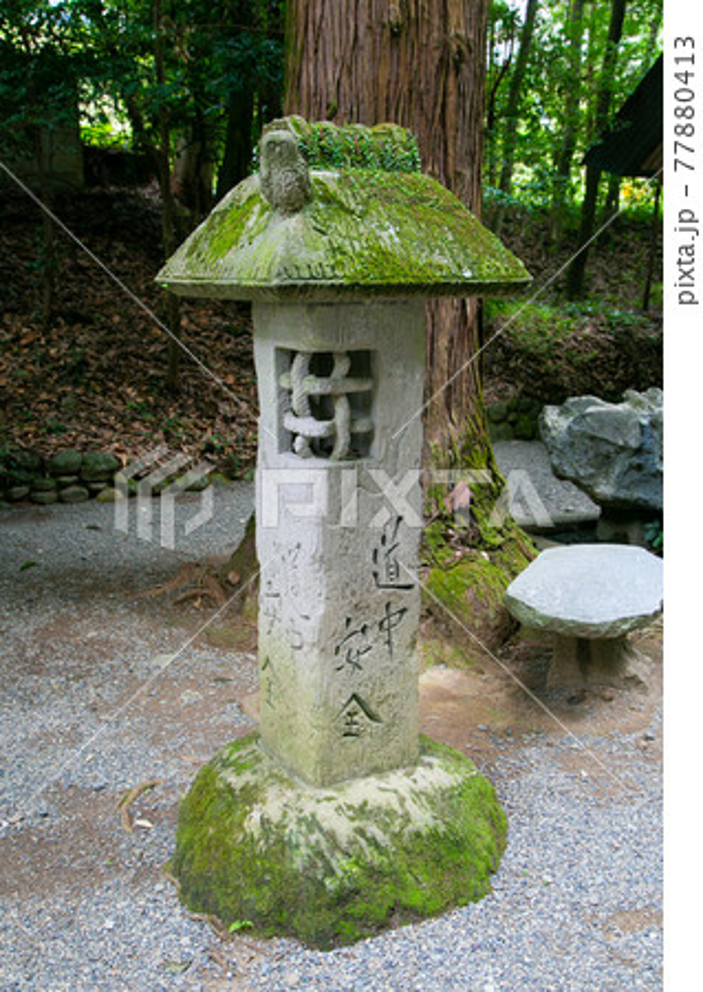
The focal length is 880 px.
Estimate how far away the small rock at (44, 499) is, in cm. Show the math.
Endpoints: (31, 498), (57, 497)
Real size ≈ 22.6 cm
Apparent size = √((57 - 31)² + (498 - 497)²) = 26 px
Distance from the camera = focal length × real size / apparent size = 880 × 22.6 / 26 = 764.9 cm
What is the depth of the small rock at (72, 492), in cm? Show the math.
Endpoints: (58, 495), (89, 492)
Real size ≈ 26.4 cm
Apparent size = √((89 - 58)² + (495 - 492)²) = 31 px
Distance from the camera = focal length × real size / apparent size = 880 × 26.4 / 31 = 749.4 cm
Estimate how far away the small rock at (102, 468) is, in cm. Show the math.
Endpoints: (81, 467), (120, 467)
Real size ≈ 34.5 cm
Apparent size = 120 - 81 = 39 px
Distance from the camera = focal length × real size / apparent size = 880 × 34.5 / 39 = 778.5 cm
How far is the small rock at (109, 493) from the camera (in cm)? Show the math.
Endpoints: (96, 496), (128, 494)
Real size ≈ 28.4 cm
Apparent size = √((128 - 96)² + (496 - 494)²) = 32 px
Distance from the camera = focal length × real size / apparent size = 880 × 28.4 / 32 = 781.0 cm
